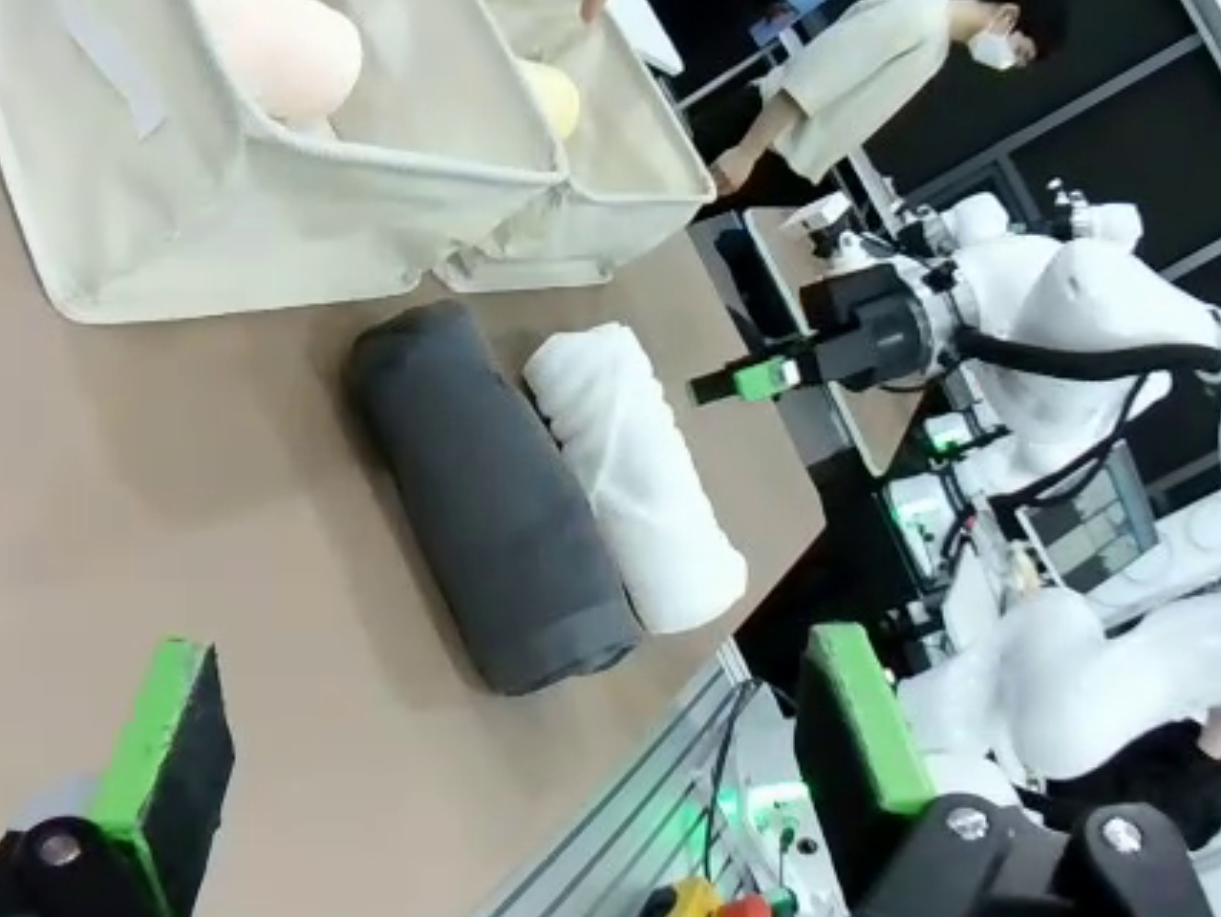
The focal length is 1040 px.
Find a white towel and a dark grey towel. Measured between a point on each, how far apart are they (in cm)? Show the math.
White towel: pixel (594, 382), depth ≈ 66.7 cm
Dark grey towel: pixel (497, 511), depth ≈ 50.7 cm
Gap across the image ≈ 8.8 cm
Depth gap = 66.7 − 50.7 = 16.0 cm
Straight-line distance = √(gap across the image² + depth gap²) = √(8.8² + 16.0²) = 18.3 cm
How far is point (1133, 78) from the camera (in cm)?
348.6
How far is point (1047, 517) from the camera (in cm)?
268.1
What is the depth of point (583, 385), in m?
0.67
